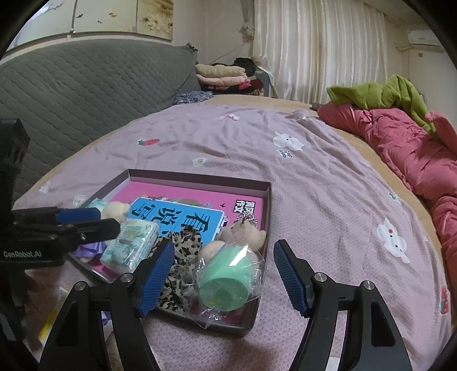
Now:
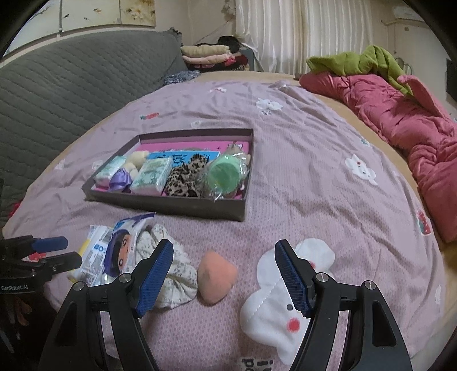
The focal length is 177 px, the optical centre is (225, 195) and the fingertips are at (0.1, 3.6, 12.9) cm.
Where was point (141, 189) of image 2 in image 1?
[112, 267]
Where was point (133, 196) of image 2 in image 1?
[102, 274]
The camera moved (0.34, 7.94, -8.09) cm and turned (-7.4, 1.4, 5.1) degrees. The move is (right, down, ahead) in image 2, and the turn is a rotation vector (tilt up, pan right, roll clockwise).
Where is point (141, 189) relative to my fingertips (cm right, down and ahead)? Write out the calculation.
Match in image 1: (112, 267)
Lens distortion: too large to triangulate
Depth by eye ≈ 24.3 cm
Right of the camera ≈ -12.5 cm
Down from the camera ≈ -0.9 cm
From the fingertips = (right, down, depth) − fingertips = (-12.5, -0.9, 24.3) − (0.1, 3.6, 12.9) = (-12.6, -4.5, 11.4) cm
Between the fingers? no
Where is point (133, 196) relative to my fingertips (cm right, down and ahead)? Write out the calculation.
Match in image 1: (102, 274)
Lens distortion: too large to triangulate
Depth by eye ≈ 22.2 cm
Right of the camera ≈ -12.8 cm
Down from the camera ≈ 0.2 cm
From the fingertips = (right, down, depth) − fingertips = (-12.8, 0.2, 22.2) − (0.1, 3.6, 12.9) = (-12.9, -3.4, 9.3) cm
Between the fingers? no
